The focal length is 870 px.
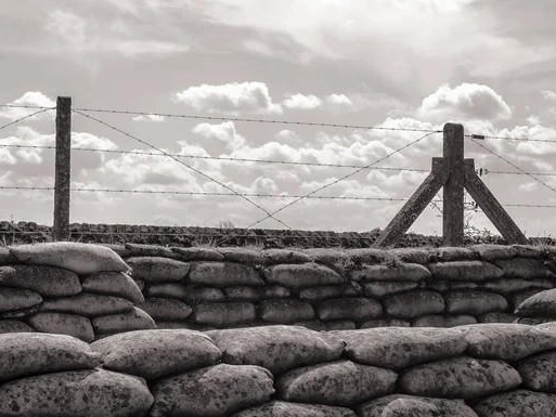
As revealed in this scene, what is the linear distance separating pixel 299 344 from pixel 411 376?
20.3 inches

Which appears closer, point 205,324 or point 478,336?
point 478,336

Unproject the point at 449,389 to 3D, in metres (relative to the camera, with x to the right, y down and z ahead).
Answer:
(0.74, 0.78, 3.75)

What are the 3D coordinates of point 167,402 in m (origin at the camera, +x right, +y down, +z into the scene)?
(-0.41, 0.72, 3.23)

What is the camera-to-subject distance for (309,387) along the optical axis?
3.45 m

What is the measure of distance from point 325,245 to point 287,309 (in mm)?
2903

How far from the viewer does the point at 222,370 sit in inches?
132

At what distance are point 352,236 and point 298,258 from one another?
2994 millimetres

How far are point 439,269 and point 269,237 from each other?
2.14 metres

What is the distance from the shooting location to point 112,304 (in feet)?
18.9

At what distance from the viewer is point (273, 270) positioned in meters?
6.75

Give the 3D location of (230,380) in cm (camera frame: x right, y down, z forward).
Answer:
(-18, 66, 332)

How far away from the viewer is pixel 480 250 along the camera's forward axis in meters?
7.67

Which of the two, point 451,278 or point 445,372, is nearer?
point 445,372

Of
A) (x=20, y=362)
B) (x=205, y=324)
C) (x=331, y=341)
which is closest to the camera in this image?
(x=20, y=362)

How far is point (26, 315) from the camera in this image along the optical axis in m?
5.64

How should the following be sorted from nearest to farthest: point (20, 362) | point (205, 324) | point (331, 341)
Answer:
point (20, 362) → point (331, 341) → point (205, 324)

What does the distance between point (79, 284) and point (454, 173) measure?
4.16 metres

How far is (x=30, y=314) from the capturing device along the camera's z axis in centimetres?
565

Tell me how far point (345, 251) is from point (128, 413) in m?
4.28

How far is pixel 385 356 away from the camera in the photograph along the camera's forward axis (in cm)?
369

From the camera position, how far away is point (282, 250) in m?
6.95

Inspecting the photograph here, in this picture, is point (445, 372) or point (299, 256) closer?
point (445, 372)
